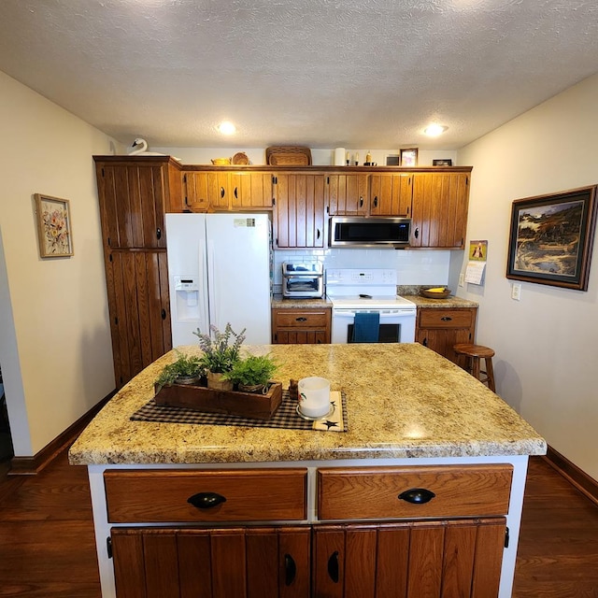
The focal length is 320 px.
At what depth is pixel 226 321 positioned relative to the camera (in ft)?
9.39

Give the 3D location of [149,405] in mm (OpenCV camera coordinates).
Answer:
(-514, 366, 1117)

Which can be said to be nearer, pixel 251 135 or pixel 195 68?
pixel 195 68

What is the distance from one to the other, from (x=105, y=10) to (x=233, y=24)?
1.77ft

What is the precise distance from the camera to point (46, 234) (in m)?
2.20

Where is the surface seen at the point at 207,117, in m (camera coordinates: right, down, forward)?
(-0.71, -1.42, 2.53)

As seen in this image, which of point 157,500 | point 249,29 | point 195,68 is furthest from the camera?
point 195,68

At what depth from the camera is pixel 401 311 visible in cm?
307

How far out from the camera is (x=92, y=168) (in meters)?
2.75

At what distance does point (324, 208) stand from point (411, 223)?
2.97 feet

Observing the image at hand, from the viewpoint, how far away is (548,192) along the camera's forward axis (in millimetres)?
2232

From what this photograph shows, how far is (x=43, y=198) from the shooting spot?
2.17 m

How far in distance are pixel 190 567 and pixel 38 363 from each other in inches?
75.8

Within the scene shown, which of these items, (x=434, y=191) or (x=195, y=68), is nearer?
(x=195, y=68)

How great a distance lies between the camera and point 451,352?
320cm

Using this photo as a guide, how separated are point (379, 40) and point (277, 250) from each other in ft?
6.90

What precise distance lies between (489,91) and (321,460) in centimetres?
246

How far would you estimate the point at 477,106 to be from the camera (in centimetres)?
235

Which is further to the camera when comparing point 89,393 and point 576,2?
point 89,393

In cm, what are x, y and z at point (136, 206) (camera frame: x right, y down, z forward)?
(-142, -81, 284)

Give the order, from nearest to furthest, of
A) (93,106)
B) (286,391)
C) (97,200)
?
(286,391) < (93,106) < (97,200)

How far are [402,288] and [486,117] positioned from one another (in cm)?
176

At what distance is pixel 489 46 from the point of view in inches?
64.2
